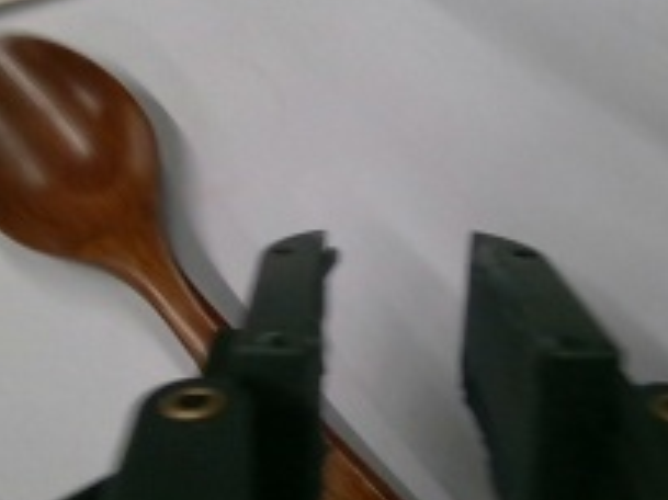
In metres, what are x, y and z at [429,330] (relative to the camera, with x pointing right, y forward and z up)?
(0.017, 0.130, -0.015)

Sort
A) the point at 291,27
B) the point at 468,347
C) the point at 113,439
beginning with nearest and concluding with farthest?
1. the point at 468,347
2. the point at 113,439
3. the point at 291,27

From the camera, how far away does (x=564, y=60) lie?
0.484 feet

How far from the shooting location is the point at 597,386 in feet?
0.239

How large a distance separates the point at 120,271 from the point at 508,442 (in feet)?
0.296

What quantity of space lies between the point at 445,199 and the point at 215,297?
0.049 metres

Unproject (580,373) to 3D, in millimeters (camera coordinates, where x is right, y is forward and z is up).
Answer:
(25, 73, -12)

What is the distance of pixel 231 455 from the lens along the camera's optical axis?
6.0 centimetres

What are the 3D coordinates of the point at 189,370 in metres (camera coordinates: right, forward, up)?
(-0.025, 0.125, -0.021)

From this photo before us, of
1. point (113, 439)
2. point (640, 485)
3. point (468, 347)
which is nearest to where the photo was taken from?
point (640, 485)

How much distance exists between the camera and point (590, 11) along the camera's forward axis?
0.151 m

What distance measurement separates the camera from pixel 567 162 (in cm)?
13.8

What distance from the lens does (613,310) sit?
124 millimetres

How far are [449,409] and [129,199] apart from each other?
77 mm

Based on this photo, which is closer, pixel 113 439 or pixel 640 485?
pixel 640 485

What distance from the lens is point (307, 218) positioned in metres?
0.146

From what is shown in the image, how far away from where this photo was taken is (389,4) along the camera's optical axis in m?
0.164

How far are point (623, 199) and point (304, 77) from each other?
0.239 feet

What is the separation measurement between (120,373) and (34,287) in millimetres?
31

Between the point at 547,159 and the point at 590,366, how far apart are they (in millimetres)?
74

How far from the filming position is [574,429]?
73 millimetres

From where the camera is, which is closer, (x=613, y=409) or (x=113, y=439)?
(x=613, y=409)
